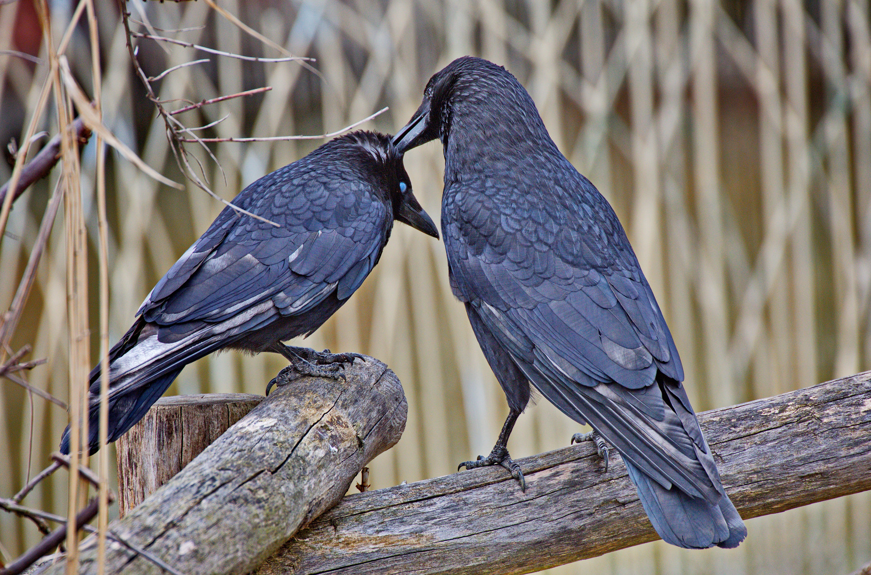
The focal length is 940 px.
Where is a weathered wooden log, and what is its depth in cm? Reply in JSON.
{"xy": [260, 478], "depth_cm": 64.3}
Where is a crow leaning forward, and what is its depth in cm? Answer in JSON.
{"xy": [564, 296], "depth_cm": 76.7}
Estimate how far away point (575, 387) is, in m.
0.724
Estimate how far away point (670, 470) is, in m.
0.662
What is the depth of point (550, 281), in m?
0.780
